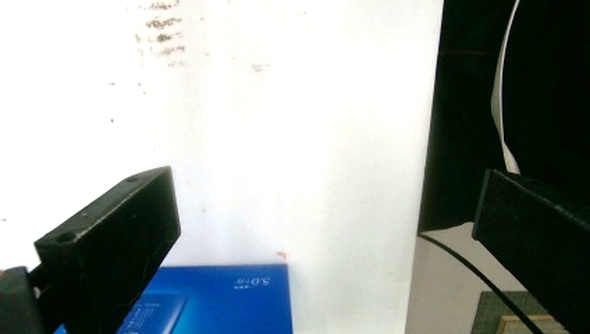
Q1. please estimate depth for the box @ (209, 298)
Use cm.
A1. 26.7

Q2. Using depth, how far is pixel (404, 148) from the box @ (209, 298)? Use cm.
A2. 22.8

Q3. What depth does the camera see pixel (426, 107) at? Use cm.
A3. 28.4

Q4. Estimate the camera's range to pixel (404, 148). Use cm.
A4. 29.4

